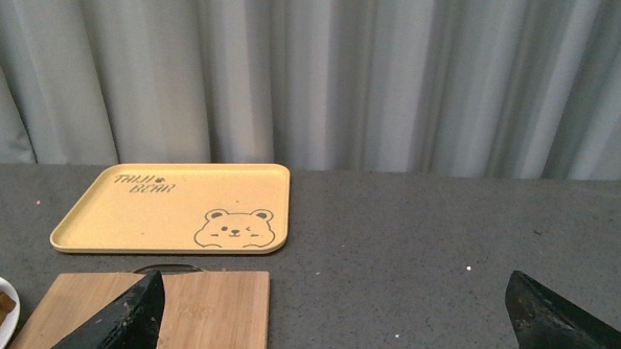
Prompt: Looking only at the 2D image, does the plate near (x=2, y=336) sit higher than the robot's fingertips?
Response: no

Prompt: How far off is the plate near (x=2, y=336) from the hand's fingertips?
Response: 42.2 cm

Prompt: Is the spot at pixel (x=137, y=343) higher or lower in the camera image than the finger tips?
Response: lower

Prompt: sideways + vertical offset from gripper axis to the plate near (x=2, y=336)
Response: left: 28.3 cm / down: 24.8 cm

